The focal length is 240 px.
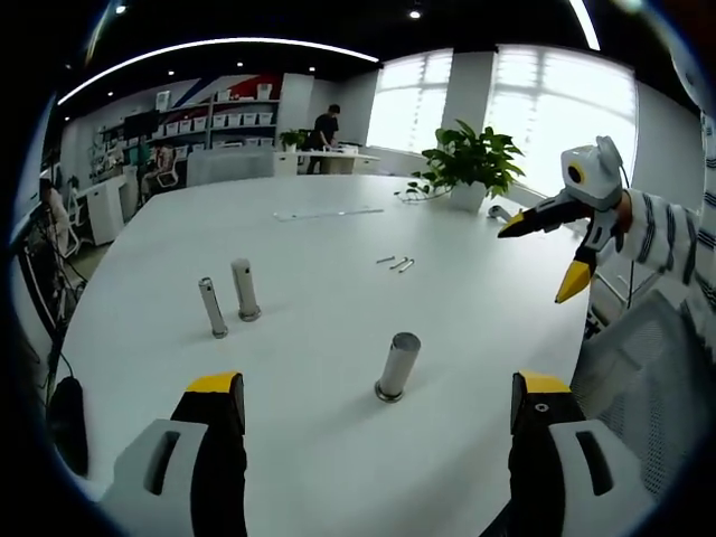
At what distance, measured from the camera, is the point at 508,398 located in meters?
0.18

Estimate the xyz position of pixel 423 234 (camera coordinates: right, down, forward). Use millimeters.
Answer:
(113, -89, 529)

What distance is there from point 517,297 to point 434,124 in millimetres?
3175

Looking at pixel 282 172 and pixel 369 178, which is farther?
pixel 282 172

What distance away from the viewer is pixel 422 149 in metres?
2.98

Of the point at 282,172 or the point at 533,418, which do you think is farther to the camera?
the point at 282,172

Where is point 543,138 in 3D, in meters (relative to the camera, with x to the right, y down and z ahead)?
(1.708, -1.367, 1.640)

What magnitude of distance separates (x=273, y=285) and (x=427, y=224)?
1.462ft

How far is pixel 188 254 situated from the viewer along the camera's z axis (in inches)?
12.22

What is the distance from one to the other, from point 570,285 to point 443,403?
0.16 metres

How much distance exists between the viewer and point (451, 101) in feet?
7.46

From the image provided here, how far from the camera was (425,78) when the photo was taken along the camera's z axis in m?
2.52

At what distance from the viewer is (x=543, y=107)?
1.49 meters

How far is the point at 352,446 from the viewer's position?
137 millimetres

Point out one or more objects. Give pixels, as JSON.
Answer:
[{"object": "striped sleeve", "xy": [671, 241]}]

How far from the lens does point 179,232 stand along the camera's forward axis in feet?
1.23

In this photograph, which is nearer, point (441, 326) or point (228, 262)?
point (441, 326)

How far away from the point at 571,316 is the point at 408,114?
11.942ft
